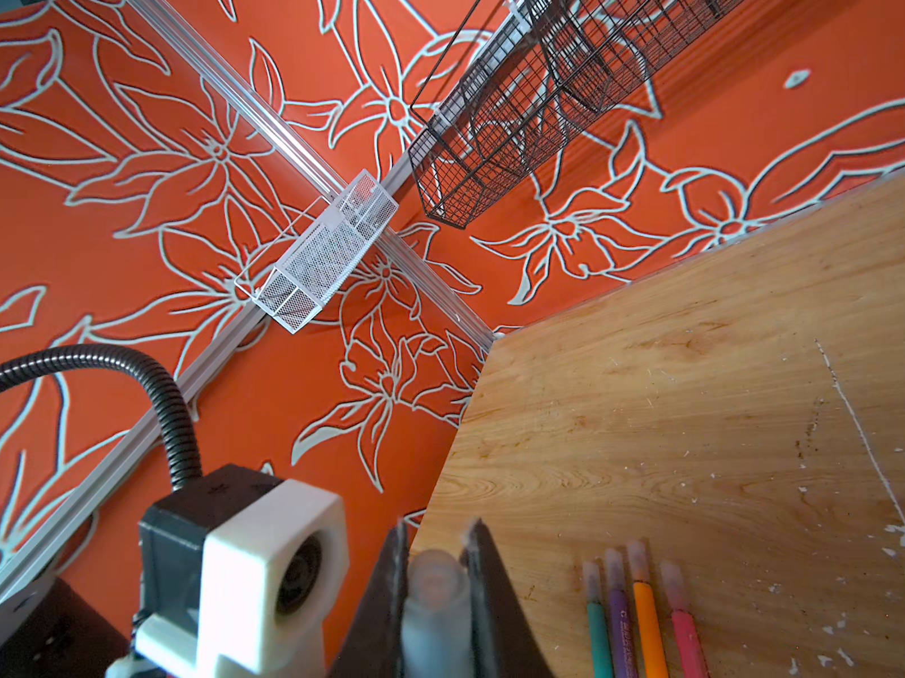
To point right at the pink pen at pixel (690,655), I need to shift 18.7 centimetres right and 24.0 centimetres down.
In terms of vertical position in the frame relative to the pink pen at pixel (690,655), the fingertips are further up.
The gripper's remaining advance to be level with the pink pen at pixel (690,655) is 8.4 centimetres.
